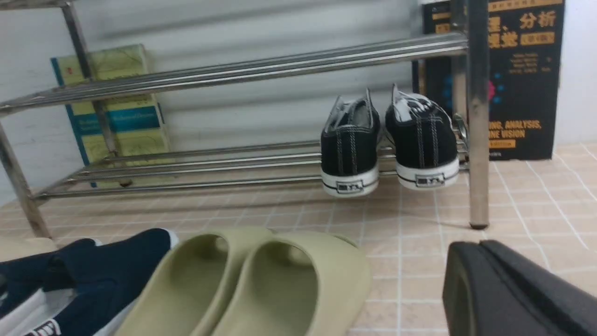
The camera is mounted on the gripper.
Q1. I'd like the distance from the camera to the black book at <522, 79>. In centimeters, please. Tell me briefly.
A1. Depth: 64.2cm.

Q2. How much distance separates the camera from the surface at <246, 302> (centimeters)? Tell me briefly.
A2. I'd say 40.4cm.

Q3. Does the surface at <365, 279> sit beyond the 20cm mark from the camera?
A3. yep

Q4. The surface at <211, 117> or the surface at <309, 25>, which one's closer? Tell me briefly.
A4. The surface at <309, 25> is nearer the lens.

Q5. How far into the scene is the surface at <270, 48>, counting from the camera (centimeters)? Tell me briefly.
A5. Around 76.7cm.

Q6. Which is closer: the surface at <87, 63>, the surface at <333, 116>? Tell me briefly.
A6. Should be the surface at <333, 116>.

